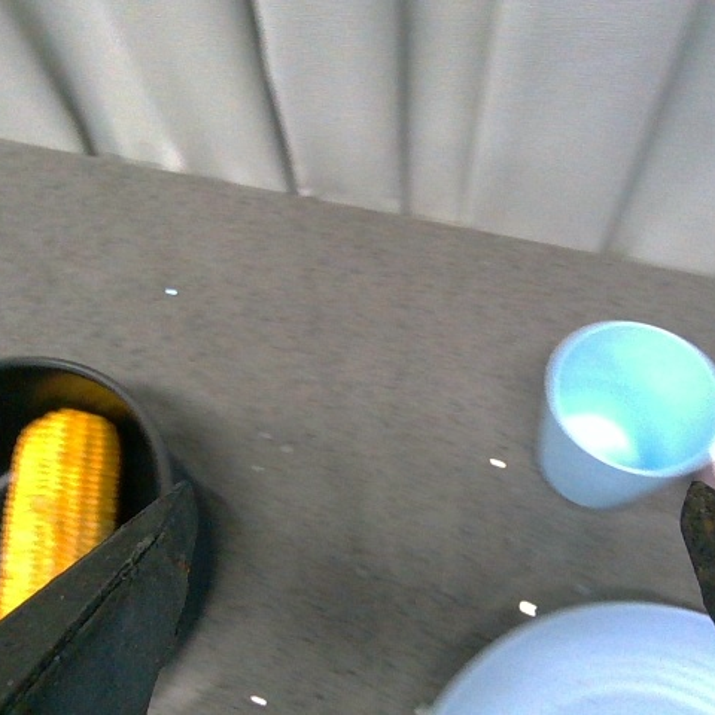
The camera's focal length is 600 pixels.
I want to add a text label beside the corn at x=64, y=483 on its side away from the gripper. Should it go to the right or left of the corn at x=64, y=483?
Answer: left
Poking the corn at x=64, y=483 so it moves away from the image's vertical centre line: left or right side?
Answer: right
